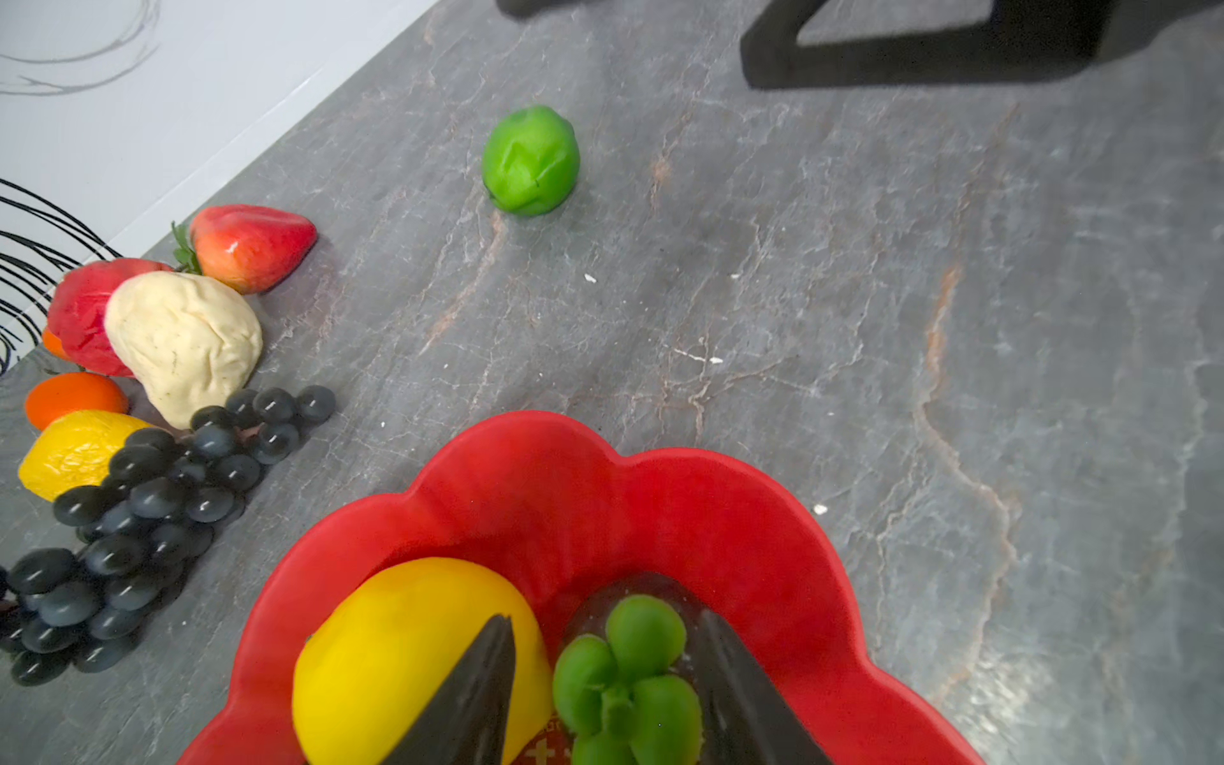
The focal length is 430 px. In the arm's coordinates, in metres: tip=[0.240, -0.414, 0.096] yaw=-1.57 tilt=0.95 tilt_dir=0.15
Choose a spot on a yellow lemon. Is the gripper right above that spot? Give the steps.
Yellow lemon: at (376, 662)
Going straight down, the gripper lands at: (630, 626)
Offset right in the picture ≈ -0.077 m
Offset up in the picture ≈ -0.009 m
Picture right, in the arm's axes = (cos(yaw), sin(yaw)) = (cos(-1.57), sin(-1.57)) = (0.001, -1.000)
Picture up, in the arm's axes = (-sin(yaw), cos(yaw)) = (1.000, 0.001)
Move = offset right * picture right + offset up * picture up = -0.077 * (0.001, -1.000) + (-0.009) * (1.000, 0.001) = (-0.009, 0.077) m
Goal = tip + move = (0.240, -0.414) + (-0.009, 0.077) = (0.231, -0.337) m
Length of the move = sqrt((-0.009)^2 + 0.077^2) = 0.078 m
Lined up (within 0.02 m)? 0.078 >= 0.02, so no
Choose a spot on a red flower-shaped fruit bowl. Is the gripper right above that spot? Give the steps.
Red flower-shaped fruit bowl: at (524, 500)
Going straight down, the gripper lands at: (630, 626)
Offset right in the picture ≈ -0.050 m
Offset up in the picture ≈ 0.043 m
Picture right, in the arm's axes = (cos(yaw), sin(yaw)) = (cos(-1.57), sin(-1.57)) = (0.001, -1.000)
Picture up, in the arm's axes = (-sin(yaw), cos(yaw)) = (1.000, 0.001)
Move = offset right * picture right + offset up * picture up = -0.050 * (0.001, -1.000) + 0.043 * (1.000, 0.001) = (0.043, 0.050) m
Goal = tip + move = (0.240, -0.414) + (0.043, 0.050) = (0.283, -0.364) m
Length of the move = sqrt(0.043^2 + 0.050^2) = 0.066 m
Lined up (within 0.02 m)? 0.066 >= 0.02, so no
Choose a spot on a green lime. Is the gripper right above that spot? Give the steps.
Green lime: at (533, 145)
Going straight down, the gripper lands at: (630, 626)
Offset right in the picture ≈ -0.054 m
Offset up in the picture ≈ 0.232 m
Picture right, in the arm's axes = (cos(yaw), sin(yaw)) = (cos(-1.57), sin(-1.57)) = (0.001, -1.000)
Picture up, in the arm's axes = (-sin(yaw), cos(yaw)) = (1.000, 0.001)
Move = offset right * picture right + offset up * picture up = -0.054 * (0.001, -1.000) + 0.232 * (1.000, 0.001) = (0.232, 0.054) m
Goal = tip + move = (0.240, -0.414) + (0.232, 0.054) = (0.472, -0.360) m
Length of the move = sqrt(0.232^2 + 0.054^2) = 0.238 m
Lined up (within 0.02 m)? 0.238 >= 0.02, so no
